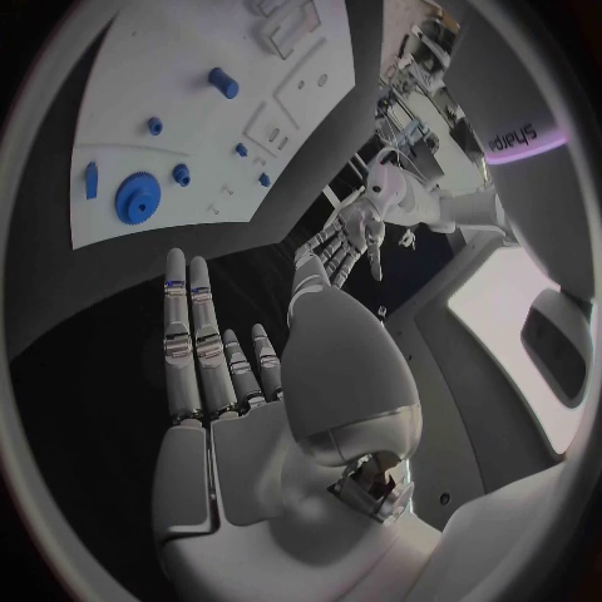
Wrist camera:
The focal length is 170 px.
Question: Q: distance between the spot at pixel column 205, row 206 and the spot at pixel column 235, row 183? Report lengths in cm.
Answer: 6.7

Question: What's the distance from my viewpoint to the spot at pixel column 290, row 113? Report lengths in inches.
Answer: 8.6

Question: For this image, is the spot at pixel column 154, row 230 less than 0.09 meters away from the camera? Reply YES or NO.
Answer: NO.

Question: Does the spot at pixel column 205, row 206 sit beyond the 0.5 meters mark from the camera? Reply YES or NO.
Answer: NO.

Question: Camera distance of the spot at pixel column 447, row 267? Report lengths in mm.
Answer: 2078

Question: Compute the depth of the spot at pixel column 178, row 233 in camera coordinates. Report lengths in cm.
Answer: 25.6

